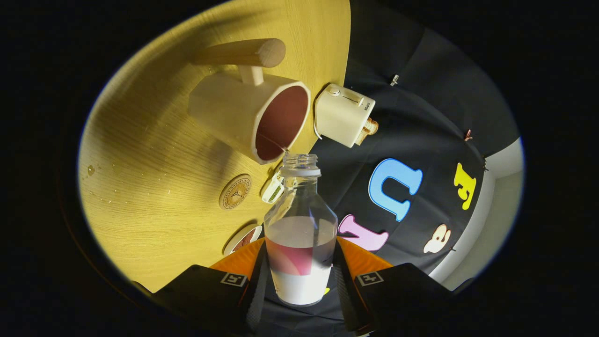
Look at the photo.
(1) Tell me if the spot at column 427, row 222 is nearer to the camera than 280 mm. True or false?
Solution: False
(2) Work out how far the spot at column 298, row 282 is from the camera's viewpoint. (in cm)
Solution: ~9.7 cm
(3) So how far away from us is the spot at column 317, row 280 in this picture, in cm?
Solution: ~10.1 cm
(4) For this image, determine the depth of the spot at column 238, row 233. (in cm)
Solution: ~33.6 cm
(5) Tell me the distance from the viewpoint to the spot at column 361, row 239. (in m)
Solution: ~0.666 m
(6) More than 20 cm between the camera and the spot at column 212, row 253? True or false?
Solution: True
